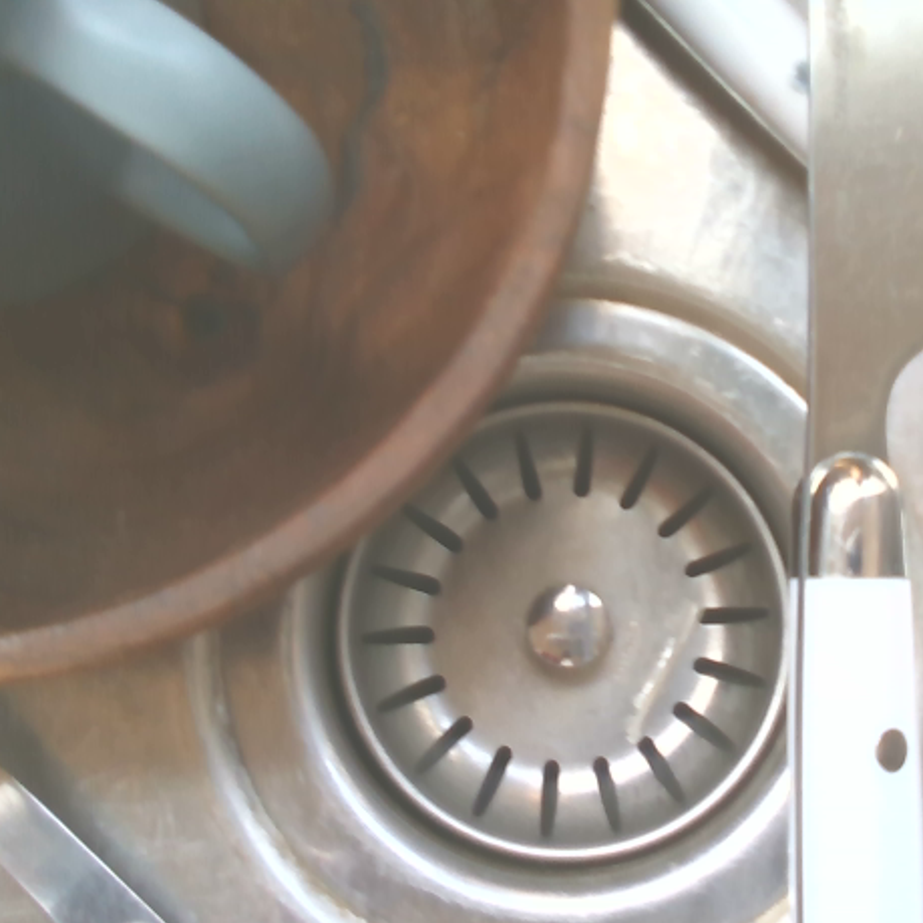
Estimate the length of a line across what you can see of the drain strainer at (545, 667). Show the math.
Physical span ≈ 7.7 cm
Edge pixels: (412, 801), (732, 481)
Span in pixels = √((732 − 412)² + (801 − 481)²) = 453 px
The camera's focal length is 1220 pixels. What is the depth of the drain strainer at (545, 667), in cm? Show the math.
Distance = focal length × physical span ÷ span in pixels = 1220 × 7.7 ÷ 453 = 20.7 cm
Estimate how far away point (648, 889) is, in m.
0.199
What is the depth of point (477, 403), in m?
0.148
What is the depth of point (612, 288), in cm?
20.6
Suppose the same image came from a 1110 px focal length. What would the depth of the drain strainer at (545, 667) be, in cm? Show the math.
Distance = focal length × physical span ÷ span in pixels = 1110 × 7.7 ÷ 453 = 18.9 cm
